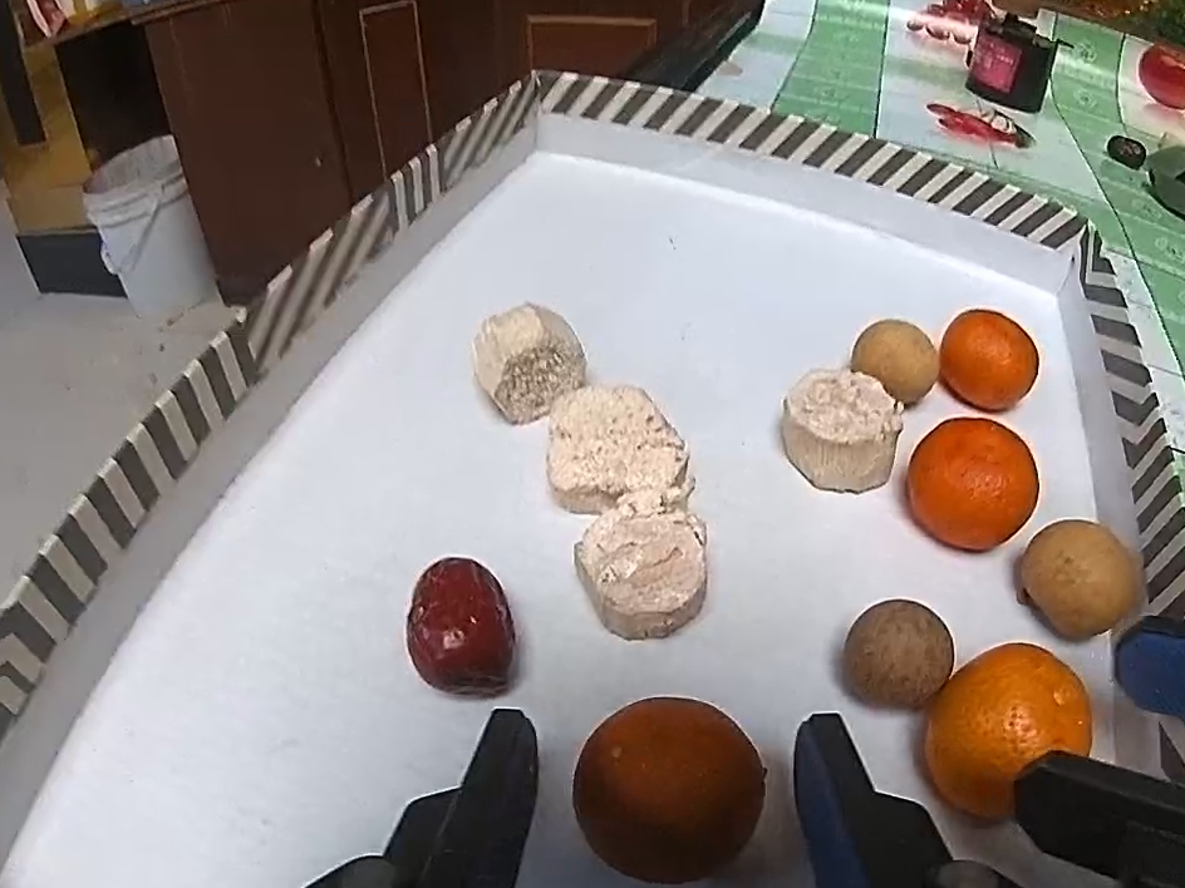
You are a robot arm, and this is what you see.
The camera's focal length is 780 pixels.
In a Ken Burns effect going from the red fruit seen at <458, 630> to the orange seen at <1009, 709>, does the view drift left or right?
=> Right.
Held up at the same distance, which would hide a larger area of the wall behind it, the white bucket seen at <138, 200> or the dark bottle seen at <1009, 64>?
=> The white bucket.
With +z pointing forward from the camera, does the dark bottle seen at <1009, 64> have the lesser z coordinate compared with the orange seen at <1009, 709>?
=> No.
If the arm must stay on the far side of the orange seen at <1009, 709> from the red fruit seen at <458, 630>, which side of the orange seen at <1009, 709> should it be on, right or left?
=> Right.
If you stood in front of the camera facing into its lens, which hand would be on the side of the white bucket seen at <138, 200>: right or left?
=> Right.
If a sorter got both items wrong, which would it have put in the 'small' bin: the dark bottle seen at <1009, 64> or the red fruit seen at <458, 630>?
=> The dark bottle.
